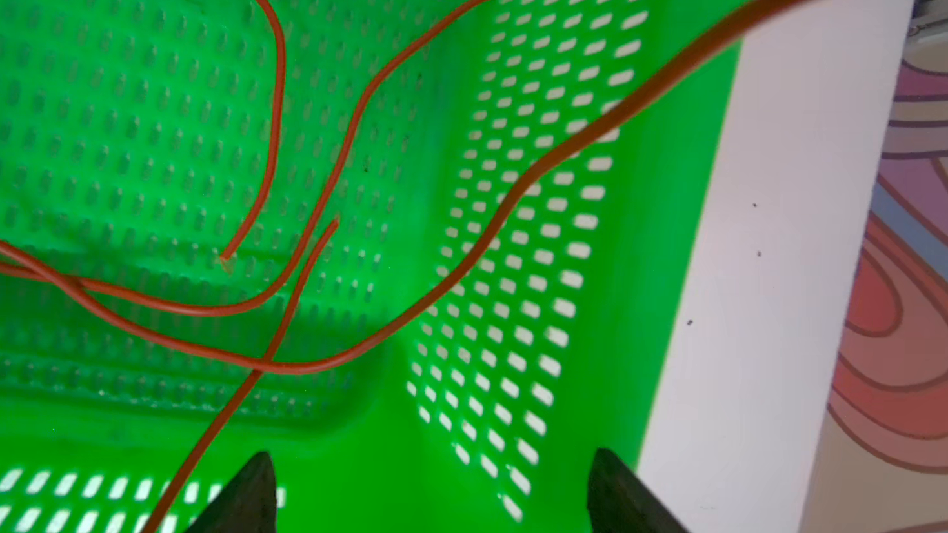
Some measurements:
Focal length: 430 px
- Measure the sideways offset of the perforated basket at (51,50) from the jaws.
- left by 11.9 cm
- In its own camera frame, must the tool tip rise or drop to point straight at the perforated basket?
- up
- Find the distance between the perforated basket and the camera.
- 14.1 cm
